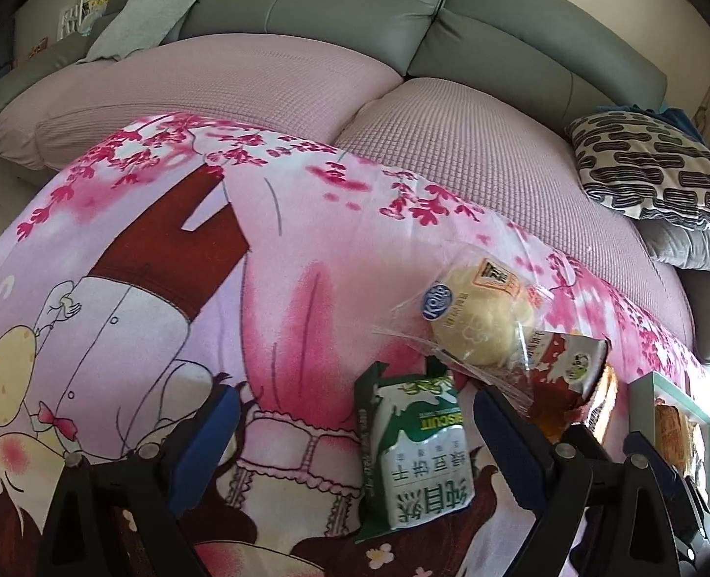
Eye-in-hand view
Which one is more in the foreground, the surface at (x=357, y=183) or the surface at (x=191, y=321)?
A: the surface at (x=357, y=183)
B: the surface at (x=191, y=321)
Answer:
B
Quick one: how much further out is the surface at (x=218, y=209) than the surface at (x=497, y=295)?
A: 9 millimeters
B: 25 millimeters
C: 16 millimeters
D: 42 millimeters
Answer:
D
Depth order question: does the surface at (x=474, y=429) come after the surface at (x=117, y=341) going away from the camera?
A: Yes
B: No
Answer:
A
Could you tell me how far apart the surface at (x=369, y=387) and the surface at (x=474, y=429) really are?
A: 127 millimeters
B: 66 millimeters
C: 243 millimeters
Answer:
B
camera to the surface at (x=369, y=387) distance pls
A: 178 millimeters
B: 119 millimeters
Answer:
B
Distance between the surface at (x=191, y=321) and the surface at (x=117, y=341) please
A: 111 millimeters
B: 67 millimeters
C: 40 millimeters
D: 24 millimeters
Answer:
C
